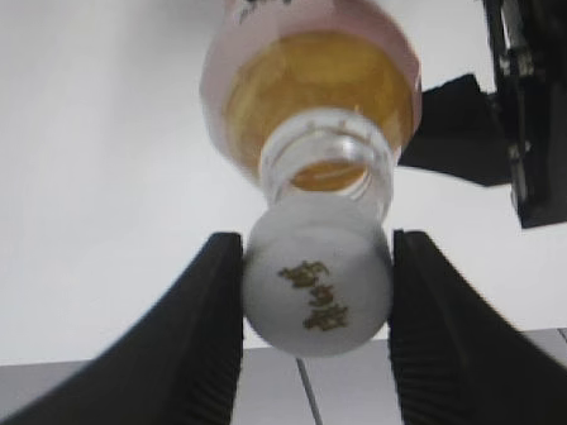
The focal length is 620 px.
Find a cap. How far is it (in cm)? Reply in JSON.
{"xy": [318, 267], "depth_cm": 11.2}
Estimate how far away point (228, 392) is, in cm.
10.3
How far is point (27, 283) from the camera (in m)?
0.390
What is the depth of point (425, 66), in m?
0.399
